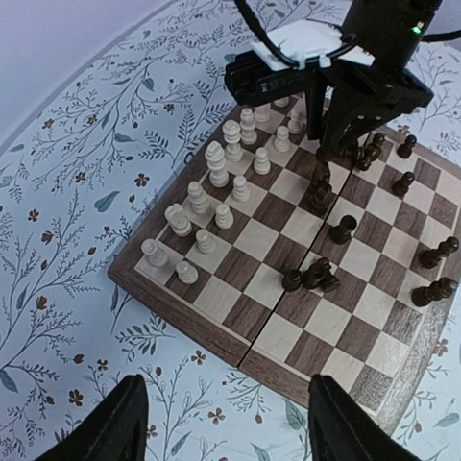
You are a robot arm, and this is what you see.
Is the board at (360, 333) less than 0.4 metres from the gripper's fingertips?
Yes.

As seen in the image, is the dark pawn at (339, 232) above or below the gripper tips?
Above.

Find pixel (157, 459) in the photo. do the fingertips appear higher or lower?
Higher.

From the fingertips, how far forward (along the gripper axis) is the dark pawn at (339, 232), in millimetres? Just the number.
171

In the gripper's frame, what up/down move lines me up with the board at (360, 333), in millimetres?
96 down

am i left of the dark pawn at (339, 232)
Yes.

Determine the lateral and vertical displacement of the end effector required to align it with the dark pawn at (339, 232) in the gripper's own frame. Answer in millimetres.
92 to the right, 30 down

